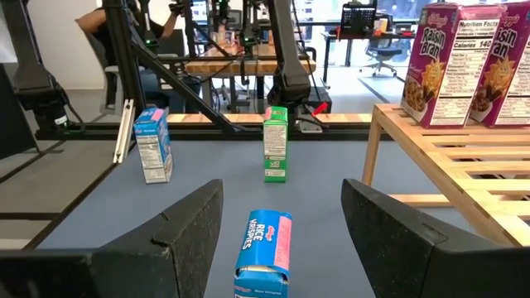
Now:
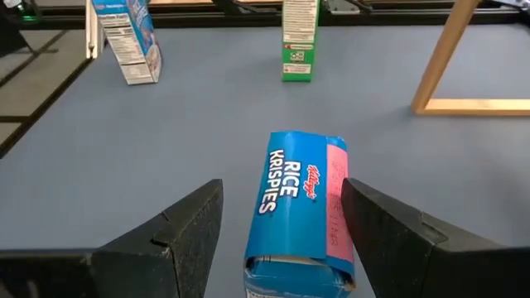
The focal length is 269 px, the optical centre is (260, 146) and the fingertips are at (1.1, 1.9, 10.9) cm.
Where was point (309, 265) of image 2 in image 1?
[267, 271]
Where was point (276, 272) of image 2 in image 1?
[250, 275]
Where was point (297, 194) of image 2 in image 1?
[262, 239]
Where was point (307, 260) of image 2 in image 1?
[266, 268]
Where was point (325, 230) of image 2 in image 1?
[275, 254]
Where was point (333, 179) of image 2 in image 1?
[281, 232]
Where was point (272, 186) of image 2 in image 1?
[249, 236]
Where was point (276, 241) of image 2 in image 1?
[251, 259]
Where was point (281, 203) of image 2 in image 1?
[253, 243]
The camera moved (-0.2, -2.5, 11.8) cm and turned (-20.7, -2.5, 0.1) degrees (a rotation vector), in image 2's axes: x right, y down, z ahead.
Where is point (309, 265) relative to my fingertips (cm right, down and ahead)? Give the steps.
Match in image 1: (267, 271)
Lens distortion: small
With the camera's turn undone = (267, 271) rotated by (20.7, 2.5, -0.1) degrees = (278, 166)
Shift in y = 166 - 265 = -99 px
Pixels from centre = 166 - 146 = 20 px
Depth = (focal length * move down - pixels from centre * move ahead) / shift = (269 * (-2.5) - 20 * 11.8) / (-99) = (-672.5 - 236) / (-99) = -908.5 / (-99) = 9.2 cm
Right of the camera = (x - centre x) * depth / focal length = (309 - 260) * 9.2 / 269 = 1.7 cm
Down from the camera = (y - centre y) * depth / focal length = (265 - 146) * 9.2 / 269 = 4.1 cm
From the fingertips = (right, down, depth) - fingertips = (1.7, 4.1, 9.2) - (1.1, 1.9, 10.9) = (0.6, 2.2, -1.7) cm
If I closed now, would that point be between the fingertips? maybe
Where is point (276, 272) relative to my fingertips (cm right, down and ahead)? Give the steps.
Match in image 1: (250, 275)
Lens distortion: small
With the camera's turn undone = (250, 275) rotated by (20.7, 2.5, -0.1) degrees = (262, 169)
Shift in y = 169 - 272 = -103 px
Pixels from centre = 169 - 146 = 23 px
Depth = (focal length * move down - pixels from centre * move ahead) / shift = (269 * (-2.5) - 23 * 11.8) / (-103) = (-672.5 - 271.4) / (-103) = -943.9 / (-103) = 9.2 cm
Right of the camera = (x - centre x) * depth / focal length = (276 - 260) * 9.2 / 269 = 0.5 cm
Down from the camera = (y - centre y) * depth / focal length = (272 - 146) * 9.2 / 269 = 4.3 cm
From the fingertips = (right, down, depth) - fingertips = (0.5, 4.3, 9.2) - (1.1, 1.9, 10.9) = (-0.6, 2.4, -1.7) cm
If I closed now, would that point be between the fingertips? maybe
